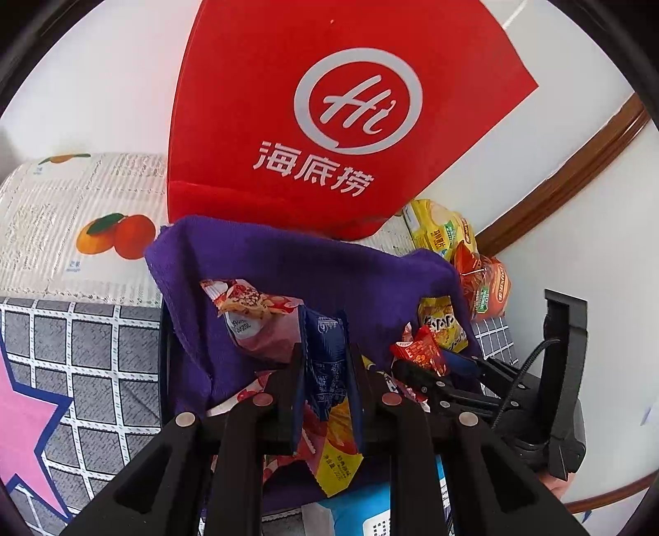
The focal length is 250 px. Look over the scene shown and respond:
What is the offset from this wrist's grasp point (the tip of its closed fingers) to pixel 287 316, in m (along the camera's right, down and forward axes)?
(-0.023, -0.016, 0.024)

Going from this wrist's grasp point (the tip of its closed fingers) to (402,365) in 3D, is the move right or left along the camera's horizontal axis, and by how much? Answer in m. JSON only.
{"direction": "right", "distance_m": 0.063}

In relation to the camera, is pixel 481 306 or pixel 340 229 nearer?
pixel 340 229

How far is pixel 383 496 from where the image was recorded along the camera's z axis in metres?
0.122

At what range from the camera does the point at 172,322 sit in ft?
0.468

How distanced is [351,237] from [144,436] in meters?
0.272

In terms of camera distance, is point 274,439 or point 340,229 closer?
point 274,439

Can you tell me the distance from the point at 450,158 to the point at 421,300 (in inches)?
6.79

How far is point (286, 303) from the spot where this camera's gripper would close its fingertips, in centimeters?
4.8

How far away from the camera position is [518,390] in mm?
142

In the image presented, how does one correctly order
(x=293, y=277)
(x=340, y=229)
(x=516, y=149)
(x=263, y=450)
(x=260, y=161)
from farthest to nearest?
(x=516, y=149)
(x=340, y=229)
(x=293, y=277)
(x=260, y=161)
(x=263, y=450)

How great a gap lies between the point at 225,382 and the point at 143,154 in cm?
26.8

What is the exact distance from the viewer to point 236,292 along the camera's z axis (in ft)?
0.470

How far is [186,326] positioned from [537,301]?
2.339 ft

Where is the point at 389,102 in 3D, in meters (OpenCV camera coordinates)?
(0.041, -0.118, 0.128)

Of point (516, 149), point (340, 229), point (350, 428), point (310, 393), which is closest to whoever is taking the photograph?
point (310, 393)

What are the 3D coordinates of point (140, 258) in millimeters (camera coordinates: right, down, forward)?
(-155, -23, 171)

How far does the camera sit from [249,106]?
120 mm

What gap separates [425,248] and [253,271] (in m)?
0.240

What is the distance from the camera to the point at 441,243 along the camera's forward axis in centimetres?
33.4

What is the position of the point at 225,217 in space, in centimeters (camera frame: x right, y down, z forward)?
(-8.8, -6.1, 20.7)

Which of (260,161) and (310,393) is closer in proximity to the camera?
(310,393)

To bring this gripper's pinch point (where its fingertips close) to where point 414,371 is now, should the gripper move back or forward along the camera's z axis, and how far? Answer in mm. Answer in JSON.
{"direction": "forward", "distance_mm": 49}

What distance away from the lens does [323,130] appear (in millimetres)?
147

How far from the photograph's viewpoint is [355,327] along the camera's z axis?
24.1cm

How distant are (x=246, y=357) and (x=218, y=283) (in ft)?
0.190

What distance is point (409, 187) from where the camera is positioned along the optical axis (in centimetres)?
21.2
